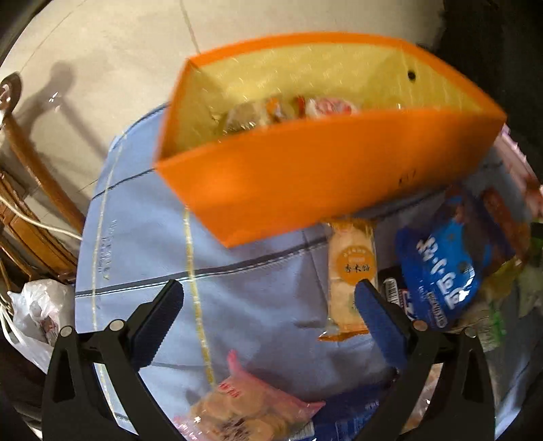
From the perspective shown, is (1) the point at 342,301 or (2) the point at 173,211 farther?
(2) the point at 173,211

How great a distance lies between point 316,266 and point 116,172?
0.326 m

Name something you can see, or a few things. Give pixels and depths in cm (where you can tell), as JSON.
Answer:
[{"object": "wooden chair", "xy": [43, 176]}, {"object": "white plastic bag", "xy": [37, 315]}, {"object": "light blue cloth", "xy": [237, 281], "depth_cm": 16.8}, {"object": "pink cracker pack", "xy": [251, 403]}, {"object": "pale rice cracker pack", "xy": [351, 267], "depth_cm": 13.9}, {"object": "blue snack bag", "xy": [441, 267]}]

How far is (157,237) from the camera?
7.82 inches

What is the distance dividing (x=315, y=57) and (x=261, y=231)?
24.1cm

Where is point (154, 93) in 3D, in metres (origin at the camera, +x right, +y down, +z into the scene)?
(-0.203, -0.231, 0.275)

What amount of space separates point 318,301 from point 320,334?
27 millimetres

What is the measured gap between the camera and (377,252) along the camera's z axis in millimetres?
161

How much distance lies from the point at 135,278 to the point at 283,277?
6.04 inches

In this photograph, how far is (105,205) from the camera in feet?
0.783

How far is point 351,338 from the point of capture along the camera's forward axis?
0.135 m

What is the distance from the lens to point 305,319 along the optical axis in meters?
0.148

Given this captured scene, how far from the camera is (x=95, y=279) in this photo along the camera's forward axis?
18.8 centimetres

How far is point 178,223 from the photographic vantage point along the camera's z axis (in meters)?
0.202

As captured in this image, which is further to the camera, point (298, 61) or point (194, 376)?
point (298, 61)

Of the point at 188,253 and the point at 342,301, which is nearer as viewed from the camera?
the point at 342,301

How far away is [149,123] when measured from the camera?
0.300 meters

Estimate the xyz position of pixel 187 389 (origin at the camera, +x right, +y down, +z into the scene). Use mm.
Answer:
(-71, 144, 129)
